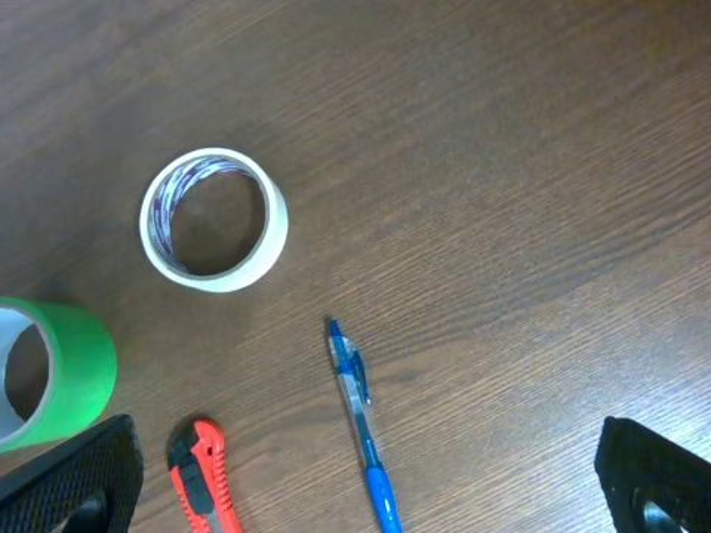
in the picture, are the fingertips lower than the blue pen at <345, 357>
yep
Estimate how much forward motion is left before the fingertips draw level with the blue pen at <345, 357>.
about 17.1cm
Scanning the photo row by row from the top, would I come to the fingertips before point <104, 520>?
yep
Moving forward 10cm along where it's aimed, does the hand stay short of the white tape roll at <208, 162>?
yep
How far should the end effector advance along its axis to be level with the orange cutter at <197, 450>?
about 14.4cm
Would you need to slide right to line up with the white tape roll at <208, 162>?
nope
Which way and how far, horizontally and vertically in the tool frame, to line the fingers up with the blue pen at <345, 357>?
left: 1.8cm and down: 10.1cm
